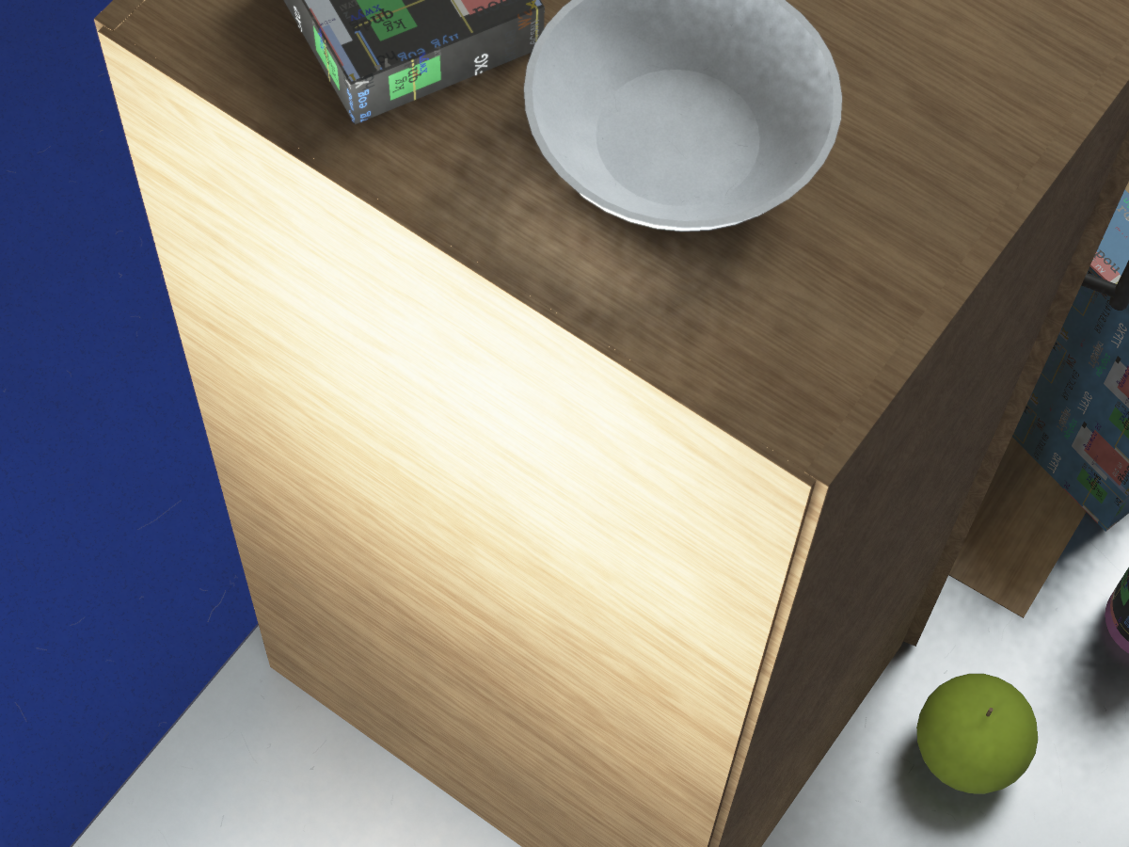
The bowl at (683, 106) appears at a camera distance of 0.8m.
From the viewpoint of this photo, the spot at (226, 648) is 2.1m away.
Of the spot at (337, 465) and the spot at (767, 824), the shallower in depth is the spot at (337, 465).
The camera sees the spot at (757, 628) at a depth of 0.9m.
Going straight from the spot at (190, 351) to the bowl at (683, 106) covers 0.3m.
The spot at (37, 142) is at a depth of 2.4m.
